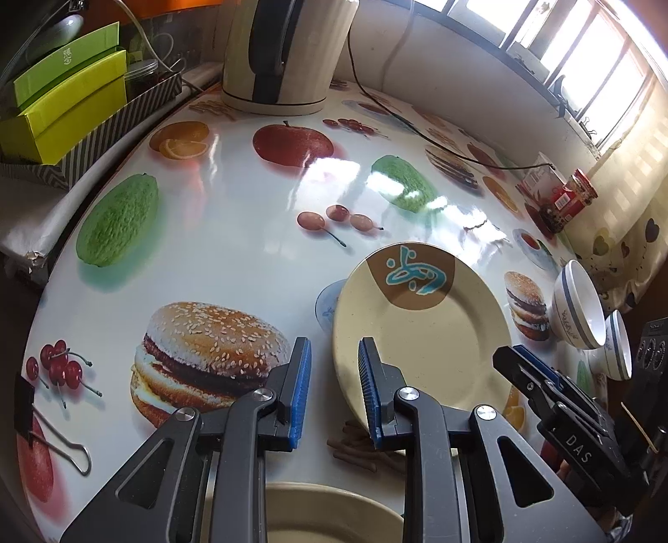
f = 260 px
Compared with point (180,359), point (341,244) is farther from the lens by seven centimetres.
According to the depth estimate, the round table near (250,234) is seventeen centimetres from the camera.
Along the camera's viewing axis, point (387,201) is twenty-three centimetres out.
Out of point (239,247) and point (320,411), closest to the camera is point (320,411).
